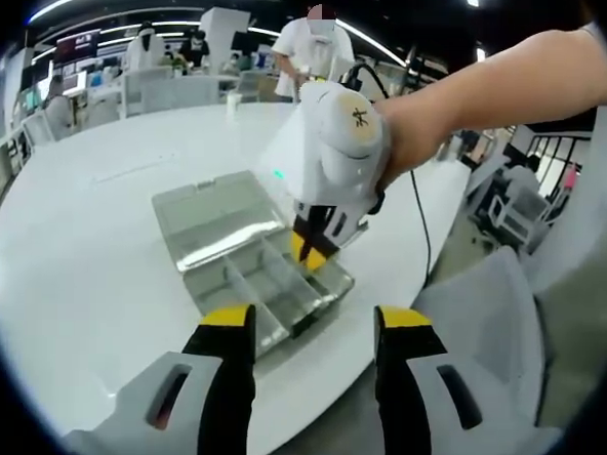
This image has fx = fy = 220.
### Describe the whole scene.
An open, divided plastic case sits on a large white table, and a bare arm reaches in from the right with a white gripper that has yellow tips. Two more yellow-tipped jaws show at the bottom of the view. Behind the table is a busy, office-like room with people, desks, screens and chairs.

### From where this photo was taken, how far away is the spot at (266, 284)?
0.273 m

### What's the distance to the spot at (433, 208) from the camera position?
0.552 m

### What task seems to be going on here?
Someone seems to be using a hand-held gripper to reach into a compartment of an open plastic case.

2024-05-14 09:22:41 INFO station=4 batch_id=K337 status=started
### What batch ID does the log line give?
The batch ID is K337.

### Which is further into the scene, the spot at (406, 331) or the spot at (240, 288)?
the spot at (240, 288)

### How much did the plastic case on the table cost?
Can't tell from the photo.

